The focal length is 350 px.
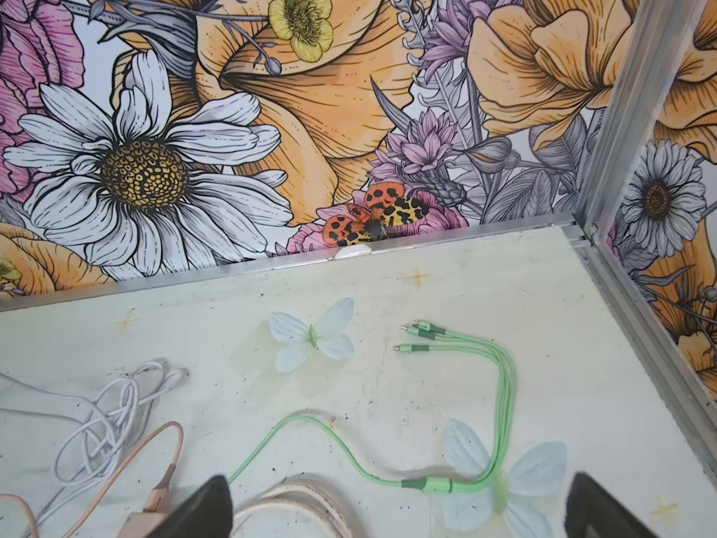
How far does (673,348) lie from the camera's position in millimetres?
360

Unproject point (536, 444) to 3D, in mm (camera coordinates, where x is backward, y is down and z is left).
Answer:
(-287, 144, -158)

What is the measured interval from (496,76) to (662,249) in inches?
10.41

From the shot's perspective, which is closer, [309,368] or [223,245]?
[309,368]

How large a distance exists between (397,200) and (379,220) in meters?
0.04

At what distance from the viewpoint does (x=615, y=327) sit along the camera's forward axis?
1.123ft

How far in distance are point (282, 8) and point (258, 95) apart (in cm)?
8.0

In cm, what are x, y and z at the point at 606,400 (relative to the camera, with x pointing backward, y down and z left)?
(-29.7, 11.4, -23.1)

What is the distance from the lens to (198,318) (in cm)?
46.6

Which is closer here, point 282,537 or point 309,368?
point 282,537

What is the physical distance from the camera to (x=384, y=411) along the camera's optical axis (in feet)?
1.10

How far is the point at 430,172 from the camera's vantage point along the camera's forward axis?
45.7 centimetres

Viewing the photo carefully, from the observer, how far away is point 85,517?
0.33m

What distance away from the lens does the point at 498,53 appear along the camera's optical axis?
36.5cm

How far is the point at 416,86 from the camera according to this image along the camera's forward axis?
38.8 centimetres

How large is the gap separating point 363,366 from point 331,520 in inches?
5.30

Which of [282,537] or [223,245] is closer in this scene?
[282,537]
